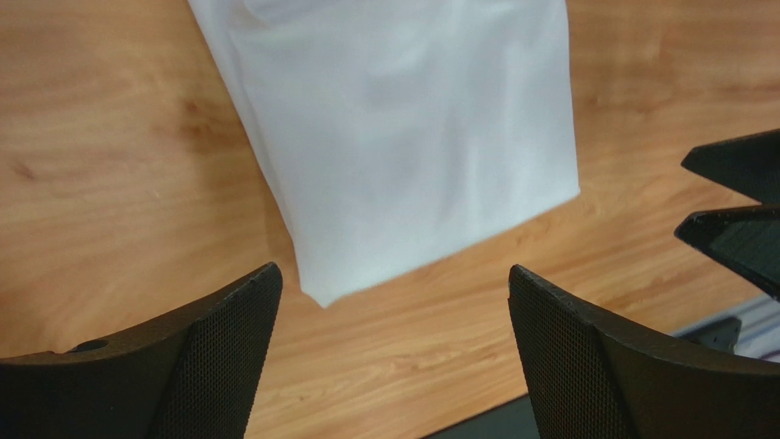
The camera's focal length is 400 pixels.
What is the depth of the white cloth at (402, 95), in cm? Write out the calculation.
True size ~ 20.6 cm
Opposite edges: (256, 153), (567, 31)
Apparent size = sqrt((567 - 256)**2 + (153 - 31)**2) = 334 px
Distance = focal length * true size / apparent size = 400 * 20.6 / 334 = 24.7 cm
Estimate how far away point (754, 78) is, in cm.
36.7
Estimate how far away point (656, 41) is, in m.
0.307
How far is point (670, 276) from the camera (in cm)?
40.8
